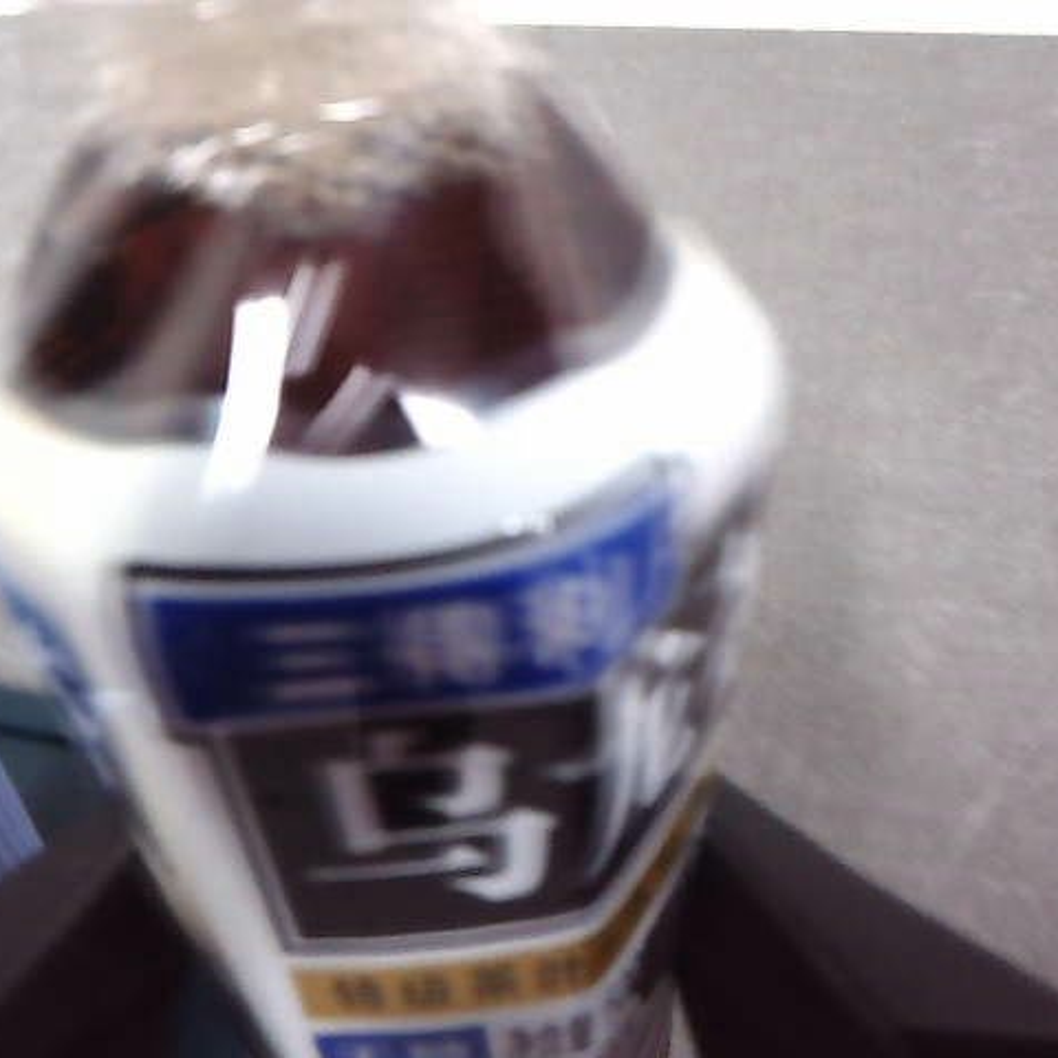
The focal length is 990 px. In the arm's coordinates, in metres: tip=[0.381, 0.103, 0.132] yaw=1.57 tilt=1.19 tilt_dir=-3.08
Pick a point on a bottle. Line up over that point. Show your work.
Bottle: pixel (360, 441)
Going straight down, the gripper lands at: (433, 764)
Offset right in the image ≈ 0.001 m
Offset up in the image ≈ -0.003 m
Image right, in the arm's axes = (cos(yaw), sin(yaw)) = (cos(1.57), sin(1.57)) = (0.001, 1.000)
Image up, in the arm's axes = (-sin(yaw), cos(yaw)) = (-1.000, 0.001)
Move = offset right * image right + offset up * image up = 0.001 * (0.001, 1.000) + (-0.003) * (-1.000, 0.001) = (0.003, 0.001) m
Target = tip + move = (0.381, 0.103) + (0.003, 0.001) = (0.384, 0.104) m
Length of the move = sqrt(0.003^2 + 0.001^2) = 0.003 m
Lined up before moving (within 0.02 m)? 0.003 < 0.02, so yes
